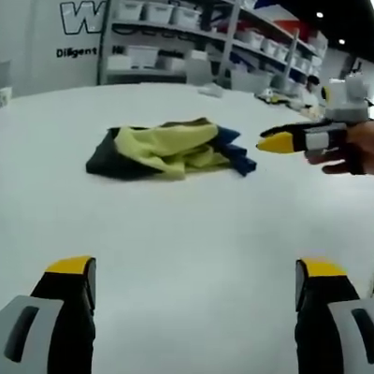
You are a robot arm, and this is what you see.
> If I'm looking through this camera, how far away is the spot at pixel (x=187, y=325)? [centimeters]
Estimated at 15.8 centimeters.
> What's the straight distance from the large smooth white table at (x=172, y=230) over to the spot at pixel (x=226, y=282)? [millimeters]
Looks like 94 millimeters.
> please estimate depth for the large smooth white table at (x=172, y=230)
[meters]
0.251 meters.
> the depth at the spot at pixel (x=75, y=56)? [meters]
The camera is 1.758 meters from the spot at pixel (x=75, y=56).
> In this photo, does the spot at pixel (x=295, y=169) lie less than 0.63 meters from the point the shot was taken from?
yes
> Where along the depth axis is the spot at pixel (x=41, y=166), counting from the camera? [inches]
Approximately 11.8 inches.
